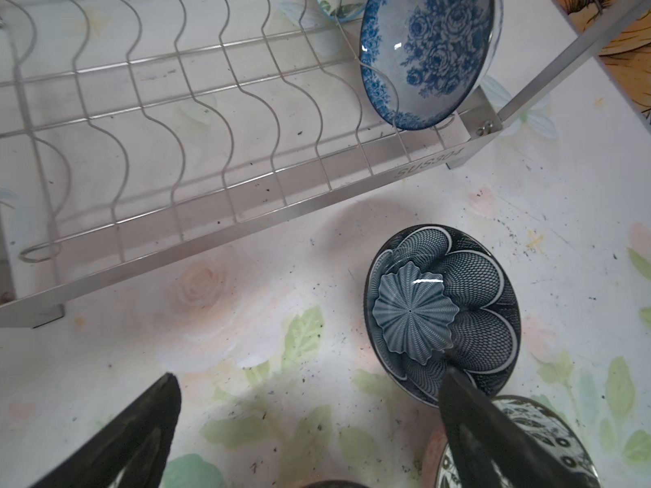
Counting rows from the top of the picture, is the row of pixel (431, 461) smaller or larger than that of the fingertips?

Larger.

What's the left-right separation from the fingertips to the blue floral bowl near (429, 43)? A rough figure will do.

11 centimetres right.

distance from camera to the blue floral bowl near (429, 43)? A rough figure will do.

24 centimetres.

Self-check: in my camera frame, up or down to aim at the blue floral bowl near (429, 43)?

Up.

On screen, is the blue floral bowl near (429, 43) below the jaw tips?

No.

